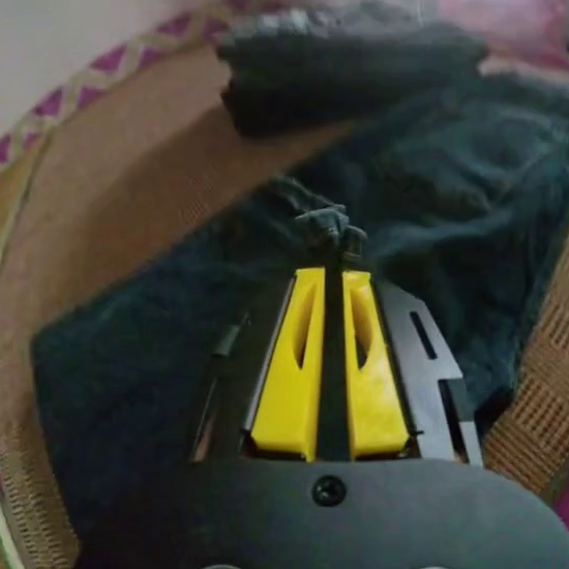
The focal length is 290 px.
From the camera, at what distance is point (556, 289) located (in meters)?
0.167

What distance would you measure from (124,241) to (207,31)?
1541 millimetres

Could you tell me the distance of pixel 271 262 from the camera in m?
0.249

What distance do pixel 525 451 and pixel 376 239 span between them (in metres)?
0.191

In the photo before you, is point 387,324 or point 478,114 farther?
point 478,114

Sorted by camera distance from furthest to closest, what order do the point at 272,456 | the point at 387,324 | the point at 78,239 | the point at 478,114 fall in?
the point at 78,239, the point at 478,114, the point at 387,324, the point at 272,456

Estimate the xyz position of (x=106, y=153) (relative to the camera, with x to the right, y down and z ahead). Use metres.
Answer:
(-0.426, -0.288, 0.580)

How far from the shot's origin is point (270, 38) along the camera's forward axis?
29.6cm

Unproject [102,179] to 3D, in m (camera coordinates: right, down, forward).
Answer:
(-0.365, -0.195, 0.504)

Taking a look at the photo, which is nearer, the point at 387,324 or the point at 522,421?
the point at 387,324

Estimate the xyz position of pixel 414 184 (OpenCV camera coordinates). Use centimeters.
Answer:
(11.5, -9.0, 23.6)

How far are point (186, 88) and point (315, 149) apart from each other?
568 mm

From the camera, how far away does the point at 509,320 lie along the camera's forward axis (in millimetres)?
163

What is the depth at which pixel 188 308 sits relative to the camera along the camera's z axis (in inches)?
10.00

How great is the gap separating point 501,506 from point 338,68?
1.342ft

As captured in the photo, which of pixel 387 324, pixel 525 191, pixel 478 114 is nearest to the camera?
pixel 387 324

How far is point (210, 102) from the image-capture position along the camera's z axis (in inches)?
21.48

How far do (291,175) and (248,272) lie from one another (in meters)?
0.128

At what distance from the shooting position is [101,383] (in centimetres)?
24.1

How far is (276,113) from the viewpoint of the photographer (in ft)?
1.200

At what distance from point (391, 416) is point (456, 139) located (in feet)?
0.980

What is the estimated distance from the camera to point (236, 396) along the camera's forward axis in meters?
0.075
